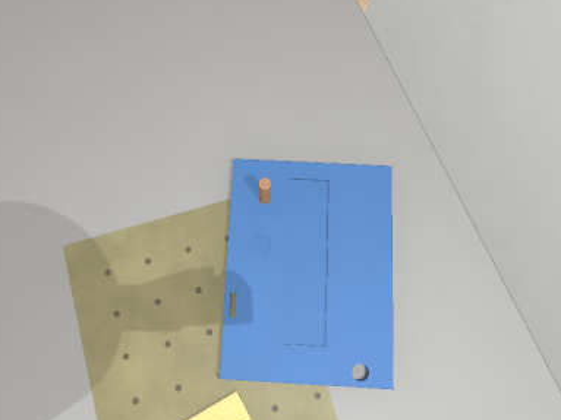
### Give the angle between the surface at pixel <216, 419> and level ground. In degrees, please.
~0°.

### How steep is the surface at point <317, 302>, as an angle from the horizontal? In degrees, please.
~1°.

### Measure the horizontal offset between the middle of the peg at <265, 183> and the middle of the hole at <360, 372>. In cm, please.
~18 cm.

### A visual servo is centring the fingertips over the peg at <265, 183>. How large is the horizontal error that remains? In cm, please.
~14 cm.

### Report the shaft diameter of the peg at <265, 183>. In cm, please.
~1 cm.

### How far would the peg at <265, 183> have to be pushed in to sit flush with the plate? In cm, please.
~6 cm.

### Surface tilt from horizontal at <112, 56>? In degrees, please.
~0°.

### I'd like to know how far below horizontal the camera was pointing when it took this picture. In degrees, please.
~79°.

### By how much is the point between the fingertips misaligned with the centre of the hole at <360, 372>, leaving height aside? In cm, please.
~8 cm.

